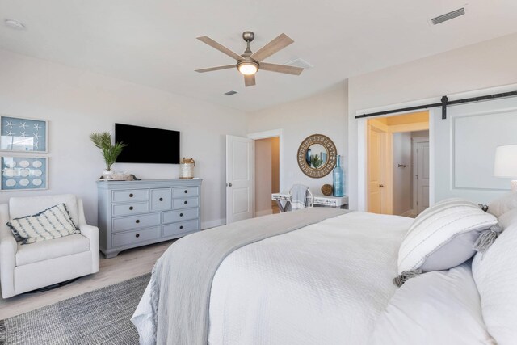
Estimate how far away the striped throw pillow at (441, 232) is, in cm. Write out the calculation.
Edge pixels: (457, 199), (398, 274)
True size ≈ 37.1 cm
Size in pixels = √((457 − 398)² + (274 − 199)²) = 95 px
Focal length ≈ 240 px
Distance = focal length × true size / size in pixels = 240 × 37.1 / 95 = 93.7 cm
